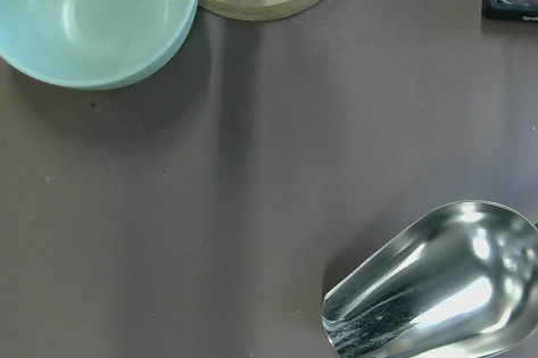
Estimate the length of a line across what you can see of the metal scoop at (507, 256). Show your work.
Physical span ≈ 8.2 cm
Opposite edges: (490, 203), (531, 332)
Span in pixels = √((531 - 490)² + (332 - 203)²) = 135 px
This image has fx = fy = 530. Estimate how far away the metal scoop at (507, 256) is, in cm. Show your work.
Distance = focal length × physical span / span in pixels = 530 × 8.2 / 135 = 32.2 cm
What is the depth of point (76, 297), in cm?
35.4
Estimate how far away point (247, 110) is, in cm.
35.7
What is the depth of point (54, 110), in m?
0.355
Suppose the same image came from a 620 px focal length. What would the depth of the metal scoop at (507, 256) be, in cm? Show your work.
Distance = focal length × physical span / span in pixels = 620 × 8.2 / 135 = 37.7 cm
